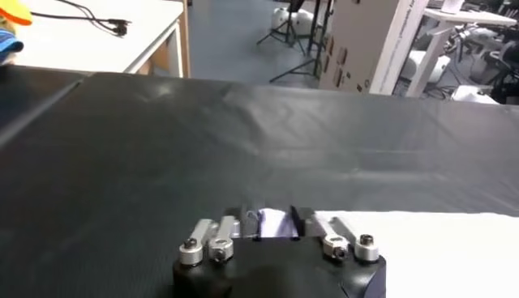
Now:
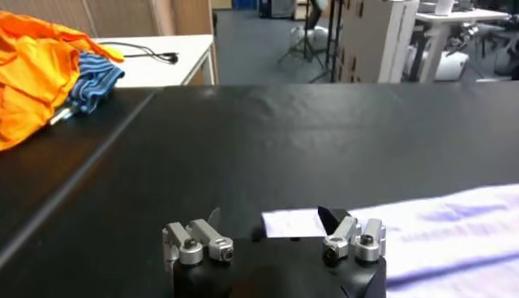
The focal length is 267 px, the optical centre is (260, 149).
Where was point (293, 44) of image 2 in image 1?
[275, 26]
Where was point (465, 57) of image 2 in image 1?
[448, 60]
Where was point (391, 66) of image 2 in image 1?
[388, 66]
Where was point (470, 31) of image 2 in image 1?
[462, 34]
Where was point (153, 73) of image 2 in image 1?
[90, 46]
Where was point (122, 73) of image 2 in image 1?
[19, 43]
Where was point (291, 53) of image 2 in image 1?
[272, 35]
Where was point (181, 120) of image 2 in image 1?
[108, 138]
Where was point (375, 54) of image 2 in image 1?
[372, 49]
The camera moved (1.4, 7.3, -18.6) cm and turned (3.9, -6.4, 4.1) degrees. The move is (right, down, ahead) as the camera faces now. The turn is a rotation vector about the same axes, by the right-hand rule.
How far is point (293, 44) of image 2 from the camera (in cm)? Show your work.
In image 1: (275, 26)
Lens distortion: small
With the camera's turn undone = (275, 26) rotated by (-3.9, 6.4, -4.1) degrees = (296, 44)
Parallax in x = 296 - 293 = 3 px, too small to triangulate
Estimated depth ≈ 367.9 cm
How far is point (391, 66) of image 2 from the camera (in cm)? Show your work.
In image 1: (388, 66)
Lens distortion: small
With the camera's turn undone = (388, 66) rotated by (-3.9, 6.4, -4.1) degrees = (418, 71)
Parallax in x = 418 - 391 = 27 px
Pixels from centre = 418 - 260 = 158 px
Depth = (focal length * move right - pixels from centre * move ahead) / parallax = (267 * 1.4 - 158 * (-18.6)) / 27 = (373.8 - (-2938.8)) / 27 = 3312.6 / 27 = 122.7 cm
